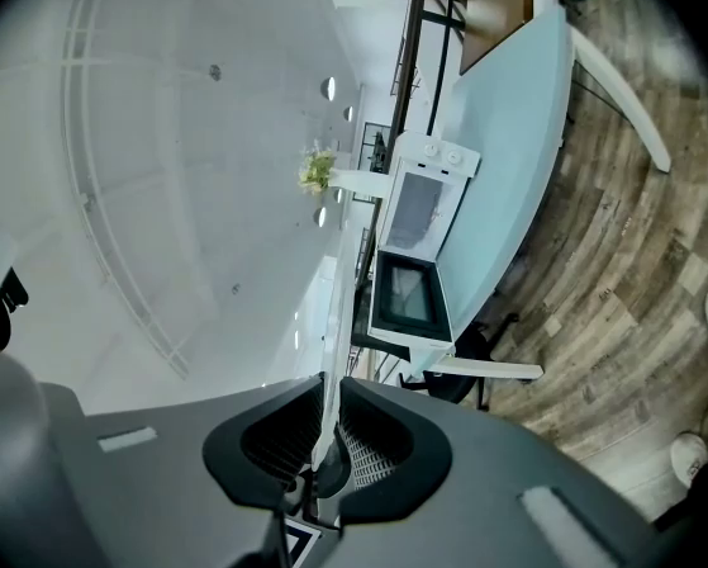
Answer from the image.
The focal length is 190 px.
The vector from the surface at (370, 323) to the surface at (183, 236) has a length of 10 feet.
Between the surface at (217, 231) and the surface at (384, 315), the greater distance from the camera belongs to the surface at (217, 231).
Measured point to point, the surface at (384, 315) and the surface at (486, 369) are 2 feet apart.
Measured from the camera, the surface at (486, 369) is 2 feet away.
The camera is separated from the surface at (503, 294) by 4 feet.
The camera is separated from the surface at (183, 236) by 7 feet.
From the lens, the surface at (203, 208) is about 8 feet away.
